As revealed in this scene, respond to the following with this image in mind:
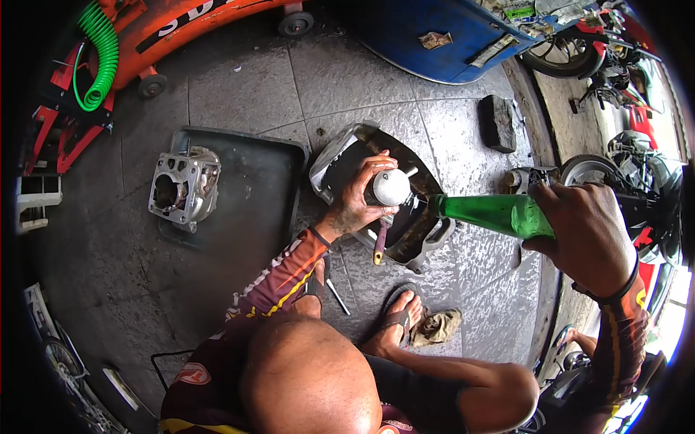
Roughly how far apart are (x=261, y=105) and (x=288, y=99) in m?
0.065

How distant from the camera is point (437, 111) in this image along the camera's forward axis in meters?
0.543

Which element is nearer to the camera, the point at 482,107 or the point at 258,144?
the point at 258,144

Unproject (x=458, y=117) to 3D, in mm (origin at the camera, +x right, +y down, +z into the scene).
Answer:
(292, -287, 556)

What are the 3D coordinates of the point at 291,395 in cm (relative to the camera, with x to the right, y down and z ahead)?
(-3.7, 9.9, 8.9)

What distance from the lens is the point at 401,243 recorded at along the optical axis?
523 millimetres

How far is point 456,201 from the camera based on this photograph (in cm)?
25.7

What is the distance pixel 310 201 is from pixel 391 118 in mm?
287

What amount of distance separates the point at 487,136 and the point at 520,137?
0.219 metres

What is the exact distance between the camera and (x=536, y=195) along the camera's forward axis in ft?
0.543

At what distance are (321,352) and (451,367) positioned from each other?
0.954 feet

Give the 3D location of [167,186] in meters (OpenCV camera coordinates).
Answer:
(-0.397, -0.062, 0.334)

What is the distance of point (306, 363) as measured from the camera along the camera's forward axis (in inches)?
4.28

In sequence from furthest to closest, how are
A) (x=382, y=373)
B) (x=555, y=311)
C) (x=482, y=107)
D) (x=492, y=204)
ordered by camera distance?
1. (x=555, y=311)
2. (x=482, y=107)
3. (x=382, y=373)
4. (x=492, y=204)

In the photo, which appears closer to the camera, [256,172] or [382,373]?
[382,373]

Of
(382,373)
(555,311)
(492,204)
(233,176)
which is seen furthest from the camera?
(555,311)

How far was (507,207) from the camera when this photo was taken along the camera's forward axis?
0.191 metres

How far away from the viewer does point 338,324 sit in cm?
53.1

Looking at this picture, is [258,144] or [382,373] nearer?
[382,373]

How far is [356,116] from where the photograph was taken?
50.0 centimetres

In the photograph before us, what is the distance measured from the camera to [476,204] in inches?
9.15

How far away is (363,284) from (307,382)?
0.445 m

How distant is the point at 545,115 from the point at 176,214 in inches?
54.41
